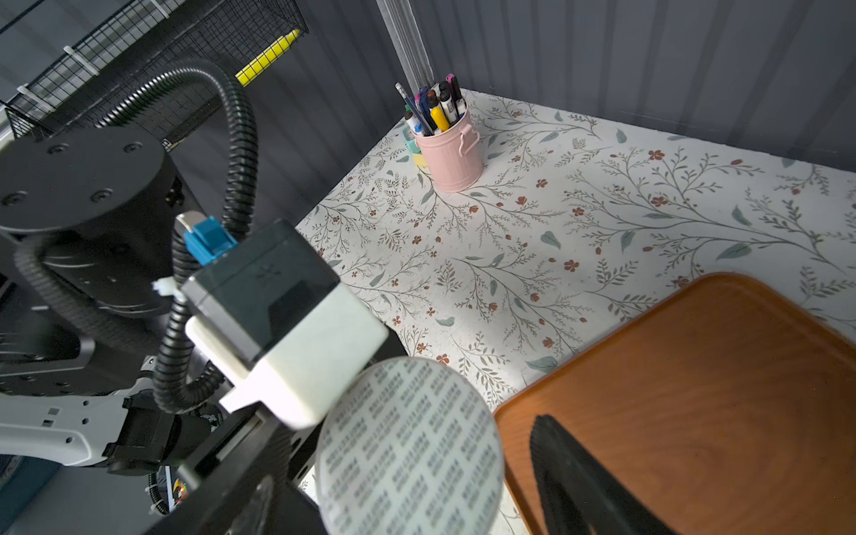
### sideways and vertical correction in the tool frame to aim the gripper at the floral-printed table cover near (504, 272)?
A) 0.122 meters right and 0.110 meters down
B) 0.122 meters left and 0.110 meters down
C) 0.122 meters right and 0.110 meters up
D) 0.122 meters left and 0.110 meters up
A)

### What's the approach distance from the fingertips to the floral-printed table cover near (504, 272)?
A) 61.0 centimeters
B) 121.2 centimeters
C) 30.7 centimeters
C)

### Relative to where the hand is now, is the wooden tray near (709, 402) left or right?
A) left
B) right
B)

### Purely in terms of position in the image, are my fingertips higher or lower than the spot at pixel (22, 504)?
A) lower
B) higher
B)

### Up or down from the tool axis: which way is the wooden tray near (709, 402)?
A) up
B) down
B)

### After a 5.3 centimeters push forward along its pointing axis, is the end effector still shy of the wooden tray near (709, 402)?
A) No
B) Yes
B)

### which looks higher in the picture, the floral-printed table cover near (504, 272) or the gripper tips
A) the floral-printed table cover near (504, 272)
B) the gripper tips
A)

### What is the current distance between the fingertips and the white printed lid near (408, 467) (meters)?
0.021 meters

